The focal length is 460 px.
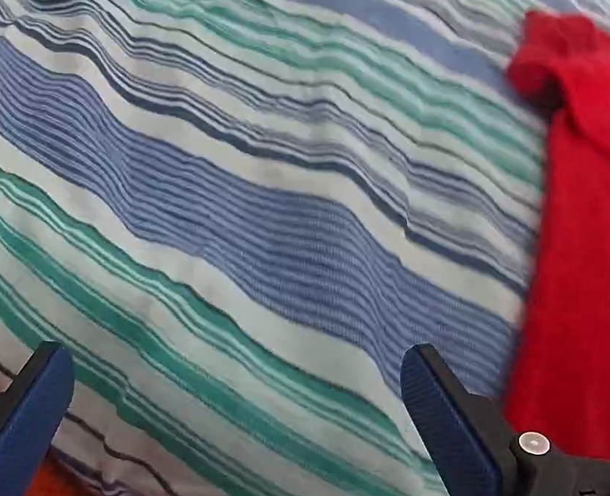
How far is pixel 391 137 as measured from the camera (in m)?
0.184

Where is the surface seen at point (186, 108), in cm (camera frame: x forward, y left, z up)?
(17.3, 4.8, 5.7)

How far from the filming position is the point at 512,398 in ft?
0.452

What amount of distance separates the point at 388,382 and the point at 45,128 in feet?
0.515

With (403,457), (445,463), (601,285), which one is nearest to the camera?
(445,463)

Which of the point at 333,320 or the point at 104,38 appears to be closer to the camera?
the point at 333,320

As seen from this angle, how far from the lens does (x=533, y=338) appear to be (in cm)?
14.8

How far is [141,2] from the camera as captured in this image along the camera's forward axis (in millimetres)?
205

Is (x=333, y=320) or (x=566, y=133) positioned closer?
(x=333, y=320)

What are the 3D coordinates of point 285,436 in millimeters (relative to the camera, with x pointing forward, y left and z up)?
(115, 4, -51)

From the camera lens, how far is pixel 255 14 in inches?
8.42

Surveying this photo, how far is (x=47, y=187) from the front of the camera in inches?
5.32

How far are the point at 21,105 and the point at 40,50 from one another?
0.041 m

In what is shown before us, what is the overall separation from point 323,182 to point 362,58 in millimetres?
83

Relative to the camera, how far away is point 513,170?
0.621 feet

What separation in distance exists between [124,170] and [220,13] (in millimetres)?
114

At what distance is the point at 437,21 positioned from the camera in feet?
0.796

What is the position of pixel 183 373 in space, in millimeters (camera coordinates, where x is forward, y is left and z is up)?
(114, 32, -34)

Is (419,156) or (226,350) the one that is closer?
(226,350)

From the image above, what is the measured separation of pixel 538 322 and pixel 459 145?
3.31 inches

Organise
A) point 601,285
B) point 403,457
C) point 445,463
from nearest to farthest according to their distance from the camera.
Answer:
point 445,463
point 403,457
point 601,285

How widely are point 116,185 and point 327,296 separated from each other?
0.082m

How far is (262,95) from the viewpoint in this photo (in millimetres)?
184
